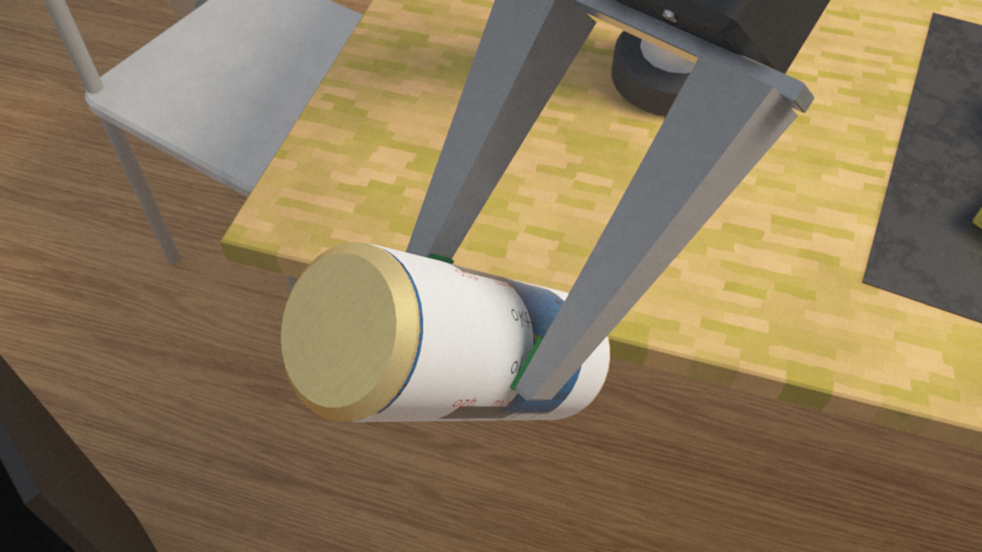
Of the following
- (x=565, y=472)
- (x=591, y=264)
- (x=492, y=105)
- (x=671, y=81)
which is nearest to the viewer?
(x=591, y=264)

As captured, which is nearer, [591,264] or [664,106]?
[591,264]

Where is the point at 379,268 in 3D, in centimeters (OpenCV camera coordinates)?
(-3.2, -0.2, 24.5)

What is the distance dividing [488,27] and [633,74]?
1.607 ft

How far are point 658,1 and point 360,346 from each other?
0.134 metres

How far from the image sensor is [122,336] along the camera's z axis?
1.690m

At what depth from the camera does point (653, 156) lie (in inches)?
10.39

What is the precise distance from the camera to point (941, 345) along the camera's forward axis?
63.7 cm

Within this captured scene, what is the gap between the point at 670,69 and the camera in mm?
765

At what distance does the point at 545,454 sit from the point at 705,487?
28.5cm

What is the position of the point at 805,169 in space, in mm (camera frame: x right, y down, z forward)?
(271, -92, 745)

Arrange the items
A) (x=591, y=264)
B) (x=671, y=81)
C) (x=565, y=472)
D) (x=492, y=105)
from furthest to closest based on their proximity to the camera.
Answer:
(x=565, y=472) → (x=671, y=81) → (x=492, y=105) → (x=591, y=264)

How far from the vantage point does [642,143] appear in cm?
76.2

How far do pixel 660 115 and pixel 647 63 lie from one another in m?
0.048

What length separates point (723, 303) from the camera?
65.9 centimetres

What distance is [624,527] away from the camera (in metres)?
1.465

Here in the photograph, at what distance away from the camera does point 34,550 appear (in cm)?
117.9

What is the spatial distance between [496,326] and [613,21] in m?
0.109

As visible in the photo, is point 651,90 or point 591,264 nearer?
point 591,264

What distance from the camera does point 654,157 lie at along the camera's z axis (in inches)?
10.38

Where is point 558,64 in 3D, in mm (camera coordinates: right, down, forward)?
(24, -75, 308)
